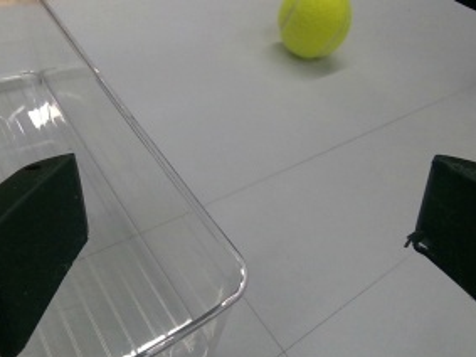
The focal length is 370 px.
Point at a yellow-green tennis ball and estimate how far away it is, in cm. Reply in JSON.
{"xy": [313, 21], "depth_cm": 31.3}
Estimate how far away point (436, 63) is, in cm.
39.5
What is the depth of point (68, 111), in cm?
25.5
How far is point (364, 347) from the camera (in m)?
0.176
